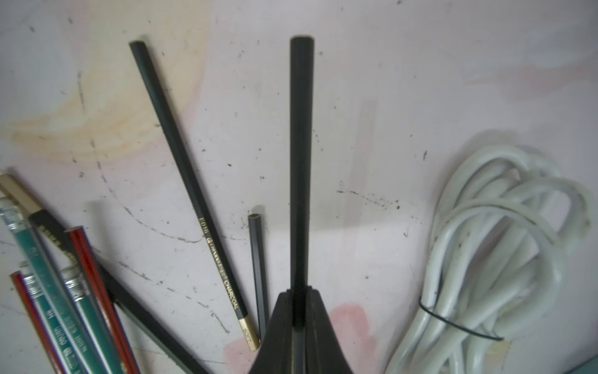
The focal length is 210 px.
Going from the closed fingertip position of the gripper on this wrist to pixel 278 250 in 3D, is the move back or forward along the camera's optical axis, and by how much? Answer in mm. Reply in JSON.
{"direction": "forward", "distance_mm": 34}

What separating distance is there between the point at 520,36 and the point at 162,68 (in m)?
0.19

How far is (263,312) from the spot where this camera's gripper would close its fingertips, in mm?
50

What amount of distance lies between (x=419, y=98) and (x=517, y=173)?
0.215ft

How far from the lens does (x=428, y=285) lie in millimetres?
122

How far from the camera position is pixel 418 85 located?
0.366 ft

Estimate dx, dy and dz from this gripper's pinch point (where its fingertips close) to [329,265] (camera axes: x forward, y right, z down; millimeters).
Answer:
(36, 20, -3)

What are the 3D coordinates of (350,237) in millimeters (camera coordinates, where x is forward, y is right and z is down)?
(128, 33, 31)

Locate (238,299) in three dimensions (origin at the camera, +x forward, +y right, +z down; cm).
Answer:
(12.9, -3.6, 6.7)

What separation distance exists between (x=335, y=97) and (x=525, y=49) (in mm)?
101

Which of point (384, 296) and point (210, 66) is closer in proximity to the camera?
point (210, 66)

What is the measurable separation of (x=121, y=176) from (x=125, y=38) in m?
0.07

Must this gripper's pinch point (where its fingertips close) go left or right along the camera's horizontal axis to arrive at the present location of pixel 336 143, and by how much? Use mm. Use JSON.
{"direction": "right", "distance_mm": 22}

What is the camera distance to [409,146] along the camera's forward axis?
0.12m

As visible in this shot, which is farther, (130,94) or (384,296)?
(384,296)

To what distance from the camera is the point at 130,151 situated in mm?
117

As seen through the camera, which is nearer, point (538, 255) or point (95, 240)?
point (538, 255)

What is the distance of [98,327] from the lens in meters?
0.13

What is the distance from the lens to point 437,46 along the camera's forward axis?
108 millimetres

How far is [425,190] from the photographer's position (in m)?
0.12

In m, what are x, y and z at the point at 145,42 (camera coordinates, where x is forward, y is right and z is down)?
(0.107, -0.077, -0.067)

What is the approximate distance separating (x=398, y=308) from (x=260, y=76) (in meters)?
0.16

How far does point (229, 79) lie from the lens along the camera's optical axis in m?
0.11

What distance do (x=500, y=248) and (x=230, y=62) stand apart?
17.3cm

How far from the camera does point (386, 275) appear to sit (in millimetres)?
133
